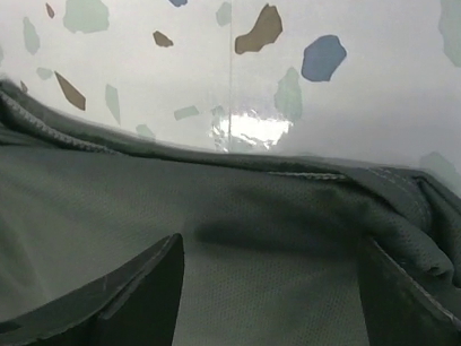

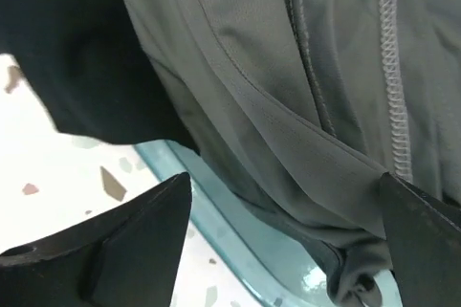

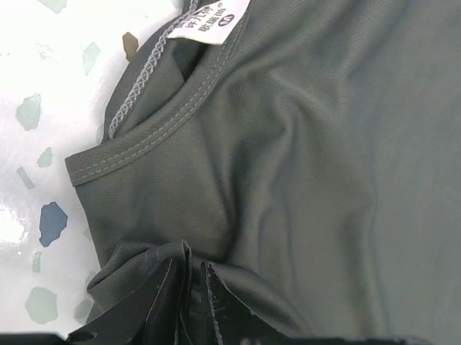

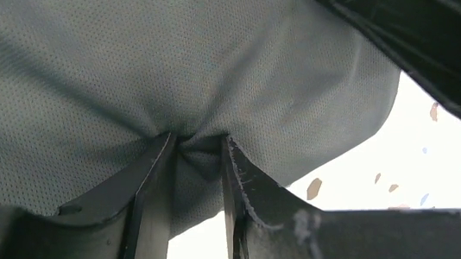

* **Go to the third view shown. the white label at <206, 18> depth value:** 151 millimeters
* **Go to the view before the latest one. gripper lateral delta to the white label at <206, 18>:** Right 8 millimeters
